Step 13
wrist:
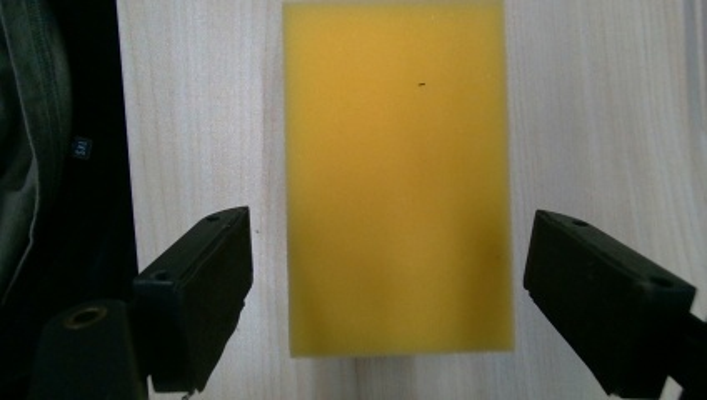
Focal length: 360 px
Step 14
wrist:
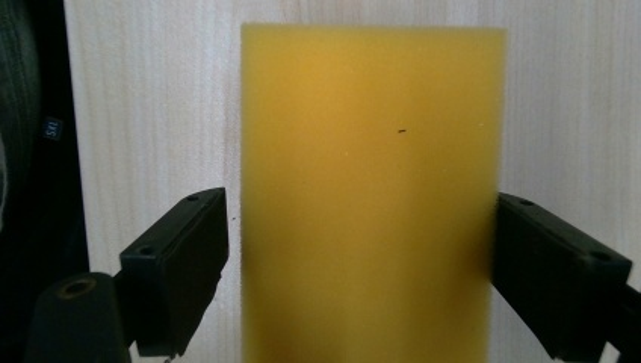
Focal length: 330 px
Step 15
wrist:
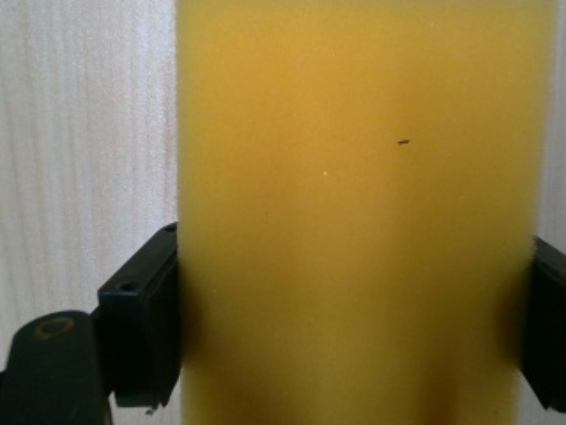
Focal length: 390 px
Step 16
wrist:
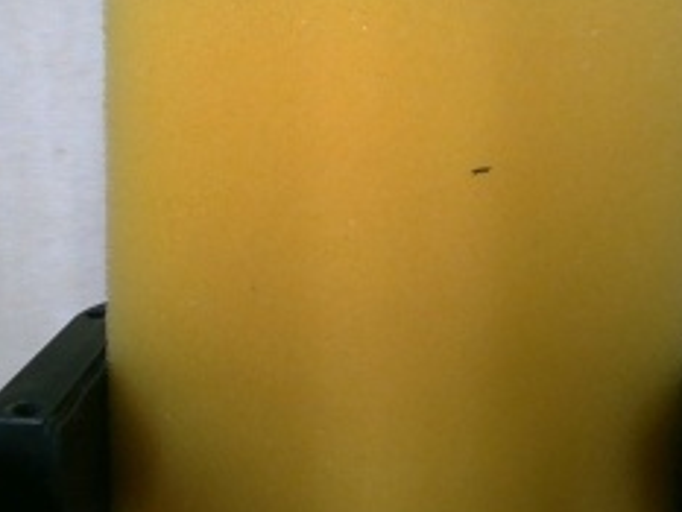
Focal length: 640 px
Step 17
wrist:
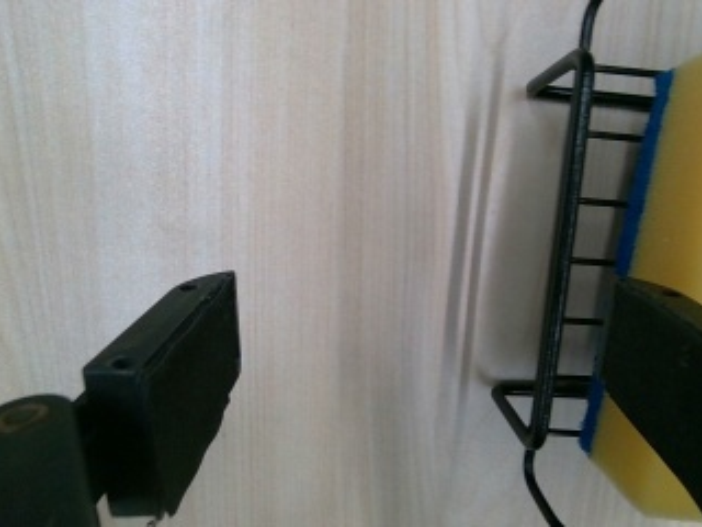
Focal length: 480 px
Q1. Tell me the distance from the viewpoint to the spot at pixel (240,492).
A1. Roughly 177 mm

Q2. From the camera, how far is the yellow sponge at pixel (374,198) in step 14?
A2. Roughly 88 mm

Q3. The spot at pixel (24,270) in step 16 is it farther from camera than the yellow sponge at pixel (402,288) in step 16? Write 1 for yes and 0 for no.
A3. 1

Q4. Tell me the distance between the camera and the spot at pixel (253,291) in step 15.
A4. Roughly 67 mm

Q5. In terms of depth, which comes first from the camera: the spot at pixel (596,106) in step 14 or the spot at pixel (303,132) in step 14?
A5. The spot at pixel (303,132) in step 14

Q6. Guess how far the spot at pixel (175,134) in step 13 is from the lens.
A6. Roughly 144 mm

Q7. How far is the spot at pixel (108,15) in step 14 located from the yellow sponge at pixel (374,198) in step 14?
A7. Roughly 115 mm

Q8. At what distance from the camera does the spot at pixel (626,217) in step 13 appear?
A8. Roughly 143 mm

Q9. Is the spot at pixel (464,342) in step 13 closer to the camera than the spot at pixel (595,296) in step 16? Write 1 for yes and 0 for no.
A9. 0

